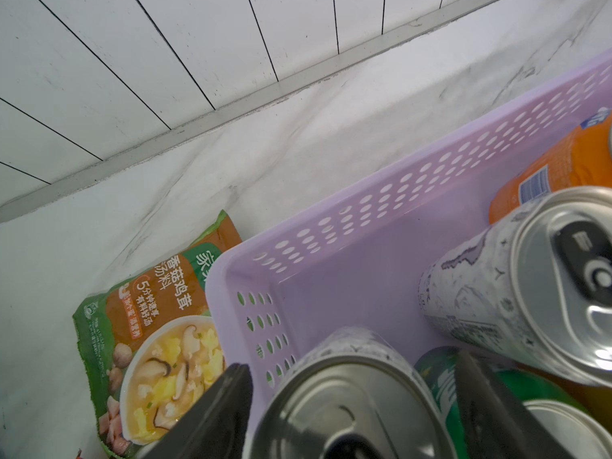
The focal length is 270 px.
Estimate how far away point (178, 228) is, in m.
0.242
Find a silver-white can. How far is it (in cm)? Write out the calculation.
Location: (578, 288)
Edges: (546, 370), (609, 188)
Span in the image = √((609 - 546)² + (370 - 188)²) = 193 px
Physical span ≈ 5.8 cm
Depth = focal length · physical span / span in the image = 270 · 5.8 / 193 = 8.1 cm
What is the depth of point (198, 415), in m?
0.065
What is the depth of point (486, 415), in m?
0.071
